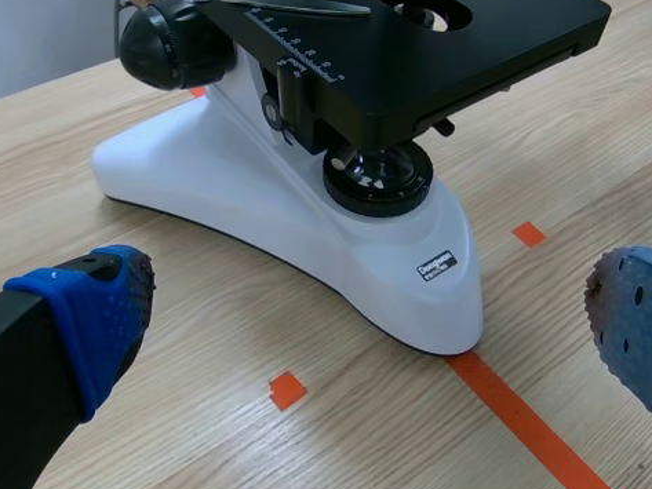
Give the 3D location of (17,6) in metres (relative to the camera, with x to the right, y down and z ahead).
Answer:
(-0.677, -0.523, 1.210)

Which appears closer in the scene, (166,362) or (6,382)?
(6,382)

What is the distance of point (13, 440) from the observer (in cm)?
7.7

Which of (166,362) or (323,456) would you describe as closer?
(323,456)

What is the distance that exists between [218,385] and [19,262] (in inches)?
7.00

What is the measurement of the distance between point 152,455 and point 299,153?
19.5cm

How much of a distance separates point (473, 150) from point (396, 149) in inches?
6.56

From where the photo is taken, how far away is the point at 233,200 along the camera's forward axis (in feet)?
1.17

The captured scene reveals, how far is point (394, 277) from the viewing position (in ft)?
1.00

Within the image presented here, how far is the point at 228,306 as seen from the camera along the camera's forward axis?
35.7 centimetres

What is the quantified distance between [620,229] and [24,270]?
0.43 m

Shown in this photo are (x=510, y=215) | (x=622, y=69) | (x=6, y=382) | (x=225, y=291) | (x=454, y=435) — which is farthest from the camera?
(x=622, y=69)

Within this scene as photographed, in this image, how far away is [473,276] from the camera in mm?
317

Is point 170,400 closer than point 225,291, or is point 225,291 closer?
point 170,400

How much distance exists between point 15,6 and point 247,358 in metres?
1.23

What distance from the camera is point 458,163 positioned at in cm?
45.3

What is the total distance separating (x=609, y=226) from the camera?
0.41m

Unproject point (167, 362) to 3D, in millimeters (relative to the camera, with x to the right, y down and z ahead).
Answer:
(-97, 73, 329)

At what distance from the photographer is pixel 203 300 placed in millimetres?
360

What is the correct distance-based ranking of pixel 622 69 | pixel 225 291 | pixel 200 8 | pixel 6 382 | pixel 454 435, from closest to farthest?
pixel 6 382, pixel 200 8, pixel 454 435, pixel 225 291, pixel 622 69

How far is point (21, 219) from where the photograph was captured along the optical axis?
1.334 ft

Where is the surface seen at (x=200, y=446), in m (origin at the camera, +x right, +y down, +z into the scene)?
(-0.070, 0.113, 0.296)

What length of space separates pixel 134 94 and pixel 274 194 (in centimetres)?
24.9
